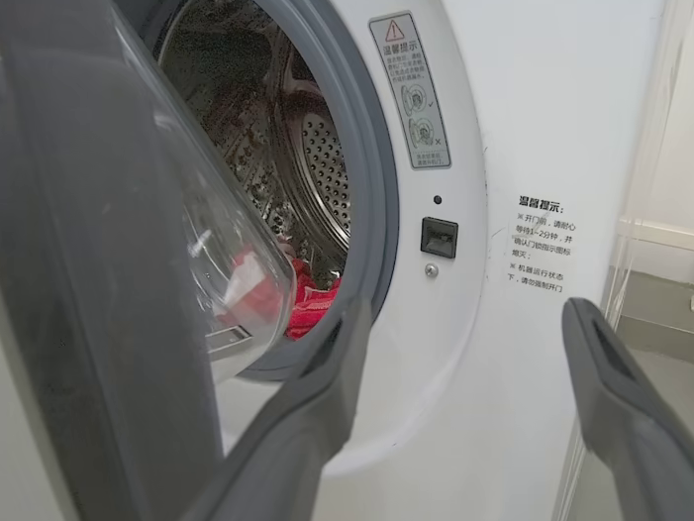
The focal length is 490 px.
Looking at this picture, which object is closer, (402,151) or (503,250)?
(503,250)

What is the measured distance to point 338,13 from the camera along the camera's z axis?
27.5 cm

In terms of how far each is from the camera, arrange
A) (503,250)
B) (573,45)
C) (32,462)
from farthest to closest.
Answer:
1. (32,462)
2. (503,250)
3. (573,45)

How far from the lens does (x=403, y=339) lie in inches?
12.68

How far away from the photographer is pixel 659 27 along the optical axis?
0.172 meters

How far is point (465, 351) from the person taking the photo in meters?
0.276

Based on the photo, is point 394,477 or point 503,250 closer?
point 503,250

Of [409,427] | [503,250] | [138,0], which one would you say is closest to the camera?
[503,250]

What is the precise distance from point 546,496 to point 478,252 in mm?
157

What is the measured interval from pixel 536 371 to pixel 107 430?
0.657ft

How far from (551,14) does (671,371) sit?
38.23 inches

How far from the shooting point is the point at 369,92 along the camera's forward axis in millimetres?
279

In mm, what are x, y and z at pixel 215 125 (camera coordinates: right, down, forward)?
(-172, -180, 705)

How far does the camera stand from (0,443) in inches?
32.77

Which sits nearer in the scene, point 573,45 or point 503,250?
point 573,45

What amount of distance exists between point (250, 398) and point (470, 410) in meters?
0.217

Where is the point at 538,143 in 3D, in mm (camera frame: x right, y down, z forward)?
(87, -54, 213)

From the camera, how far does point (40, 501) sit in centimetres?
72.2

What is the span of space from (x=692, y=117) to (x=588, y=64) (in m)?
1.063

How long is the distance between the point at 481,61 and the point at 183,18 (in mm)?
348

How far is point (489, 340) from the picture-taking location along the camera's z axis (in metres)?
0.262

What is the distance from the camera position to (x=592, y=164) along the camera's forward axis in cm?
20.2

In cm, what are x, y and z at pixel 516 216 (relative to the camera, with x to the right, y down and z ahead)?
(8.3, -2.2, 23.0)
